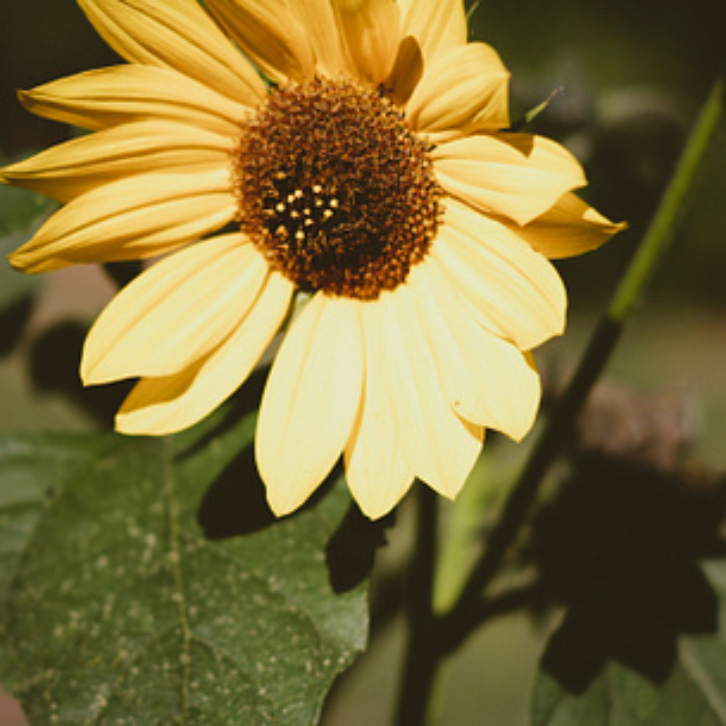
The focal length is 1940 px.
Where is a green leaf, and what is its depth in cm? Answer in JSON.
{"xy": [146, 617], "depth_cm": 29.9}
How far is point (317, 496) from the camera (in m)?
0.306
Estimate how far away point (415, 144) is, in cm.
32.2
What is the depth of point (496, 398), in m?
0.300
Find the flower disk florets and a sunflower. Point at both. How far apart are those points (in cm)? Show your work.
Flower disk florets: pixel (336, 189), depth ≈ 33.9 cm
Sunflower: pixel (310, 210), depth ≈ 33.0 cm
Difference across the image ≈ 0.6 cm
Depth difference = 33.9 − 33.0 = 0.9 cm
Straight-line distance = √(difference across the image² + depth difference²) = √(0.6² + 0.9²) = 1.1 cm
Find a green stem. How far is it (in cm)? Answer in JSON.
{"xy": [584, 374], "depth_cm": 31.2}
